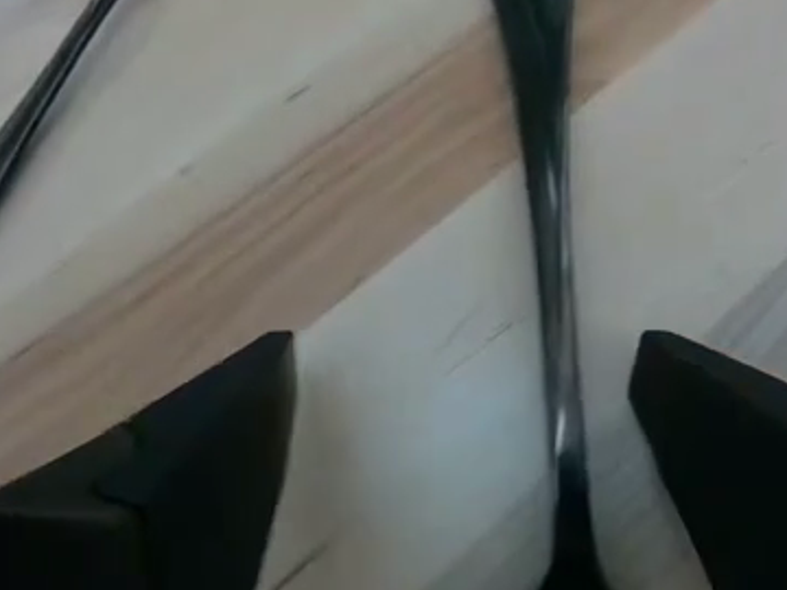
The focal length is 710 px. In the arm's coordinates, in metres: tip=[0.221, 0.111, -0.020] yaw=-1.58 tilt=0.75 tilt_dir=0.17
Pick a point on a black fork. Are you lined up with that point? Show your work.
Black fork: at (541, 169)
Spot straight below the gripper: (470, 363)
Gap right in the image ~ 0.013 m
Gap up in the image ~ 0.026 m
Image right, in the arm's axes = (cos(yaw), sin(yaw)) = (cos(-1.58), sin(-1.58)) = (-0.009, -1.000)
Image up, in the arm's axes = (-sin(yaw), cos(yaw)) = (1.000, -0.009)
Move = gap right * image right + gap up * image up = 0.013 * (-0.009, -1.000) + 0.026 * (1.000, -0.009) = (0.026, -0.013) m
New position = tip + move = (0.221, 0.111) + (0.026, -0.013) = (0.247, 0.098) m
Distance to move = sqrt(0.026**2 + (-0.013)**2) = 0.029 m
Lined up (within 0.02 m)? 0.029 >= 0.02, so no
